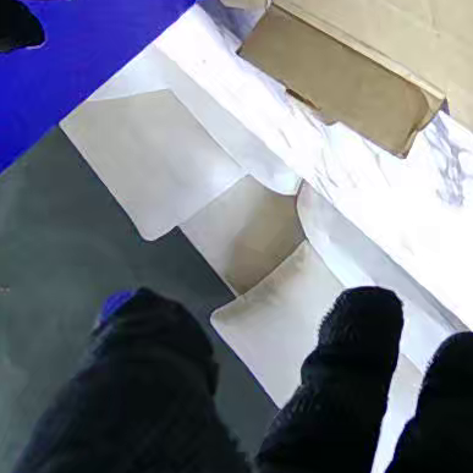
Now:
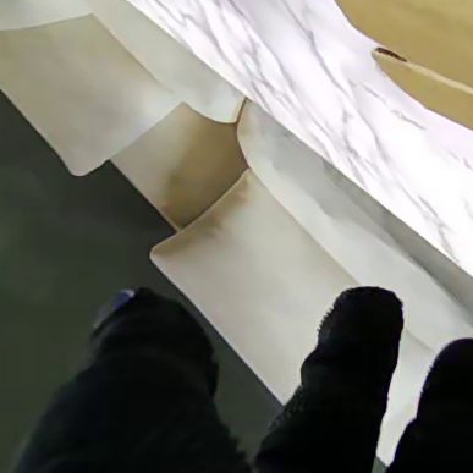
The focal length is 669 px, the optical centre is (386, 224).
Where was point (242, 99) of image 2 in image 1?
[300, 177]
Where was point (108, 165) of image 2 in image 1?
[176, 231]
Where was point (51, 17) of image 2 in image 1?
[133, 91]
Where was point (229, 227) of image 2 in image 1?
[285, 296]
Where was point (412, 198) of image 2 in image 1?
[463, 297]
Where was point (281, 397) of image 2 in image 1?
hidden
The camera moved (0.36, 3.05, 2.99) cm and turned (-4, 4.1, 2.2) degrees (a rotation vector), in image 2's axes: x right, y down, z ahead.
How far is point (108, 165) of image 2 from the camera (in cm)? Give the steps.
In image 1: (176, 231)
Lens distortion: small
Corrected for the turn = (176, 231) rotated by (4, -4.1, -2.2) degrees = (121, 193)
Shift in y = 193 - 165 = 28 px
Pixels from centre = 193 - 224 = -31 px
Depth = (focal length * move down - pixels from centre * move ahead) / shift = (669 * 3.05 - (-31) * 2.99) / 28 = (2040.45 - (-92.69)) / 28 = 2133.14 / 28 = 76.2 cm
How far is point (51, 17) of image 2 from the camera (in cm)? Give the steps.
In image 1: (133, 91)
Lens distortion: small
Corrected for the turn = (133, 91) rotated by (4, -4.1, -2.2) degrees = (66, 48)
Shift in y = 48 - 17 = 31 px
Pixels from centre = 48 - 224 = -176 px
Depth = (focal length * move down - pixels from centre * move ahead) / shift = (669 * 3.05 - (-176) * 2.99) / 31 = (2040.45 - (-526.24)) / 31 = 2566.69 / 31 = 82.8 cm
